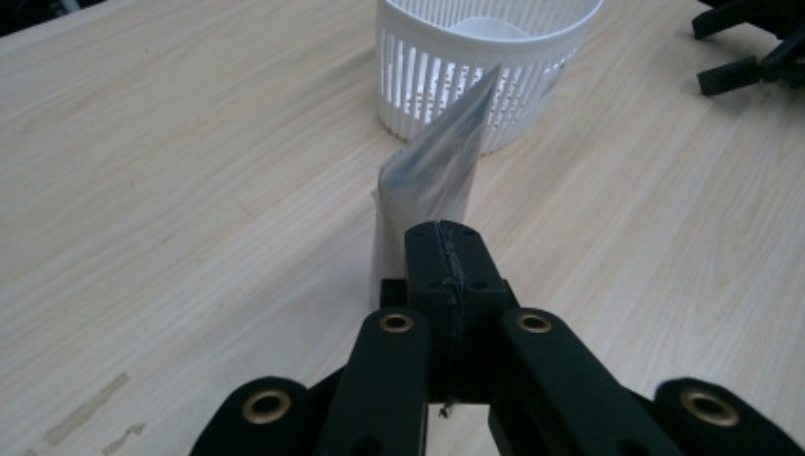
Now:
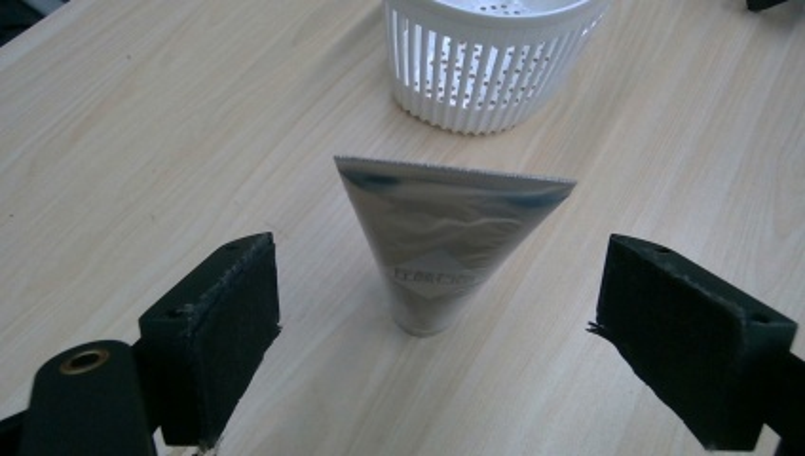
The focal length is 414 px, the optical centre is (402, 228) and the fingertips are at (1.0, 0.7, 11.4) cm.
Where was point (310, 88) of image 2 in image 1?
[304, 99]
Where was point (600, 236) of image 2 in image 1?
[552, 259]
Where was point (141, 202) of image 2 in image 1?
[125, 168]
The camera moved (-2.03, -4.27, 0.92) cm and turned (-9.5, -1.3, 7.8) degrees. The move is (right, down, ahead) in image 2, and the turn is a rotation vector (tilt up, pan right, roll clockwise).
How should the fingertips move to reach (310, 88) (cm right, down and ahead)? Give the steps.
In image 1: (304, 99)
Lens distortion: small
Corrected for the turn = (304, 99) rotated by (9.5, 1.3, -7.8) degrees = (285, 35)
Parallax in y = 35 - 88 = -53 px
Pixels from centre = 35 - 228 = -193 px
Depth = (focal length · move down - pixels from centre · move ahead) / parallax = (414 · (-4.27) - (-193) · 0.92) / (-53) = (-1767.78 - (-177.56)) / (-53) = -1590.22 / (-53) = 30.0 cm
Right of the camera = (x - centre x) · depth / focal length = (310 - 402) · 30.0 / 414 = -6.7 cm
Down from the camera = (y - centre y) · depth / focal length = (88 - 228) · 30.0 / 414 = -10.1 cm
From the fingertips = (right, down, depth) - fingertips = (-6.7, -10.1, 30.0) - (1.0, 0.7, 11.4) = (-7.7, -10.8, 18.6) cm
Between the fingers? no
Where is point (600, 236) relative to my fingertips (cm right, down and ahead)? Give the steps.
In image 1: (552, 259)
Lens distortion: small
Corrected for the turn = (552, 259) rotated by (9.5, 1.3, -7.8) degrees = (562, 169)
Parallax in y = 169 - 236 = -67 px
Pixels from centre = 169 - 228 = -59 px
Depth = (focal length · move down - pixels from centre · move ahead) / parallax = (414 · (-4.27) - (-59) · 0.92) / (-67) = (-1767.78 - (-54.28)) / (-67) = -1713.5 / (-67) = 25.6 cm
Right of the camera = (x - centre x) · depth / focal length = (600 - 402) · 25.6 / 414 = 12.2 cm
Down from the camera = (y - centre y) · depth / focal length = (236 - 228) · 25.6 / 414 = 0.5 cm
From the fingertips = (right, down, depth) - fingertips = (12.2, 0.5, 25.6) - (1.0, 0.7, 11.4) = (11.2, -0.2, 14.2) cm
Between the fingers? no
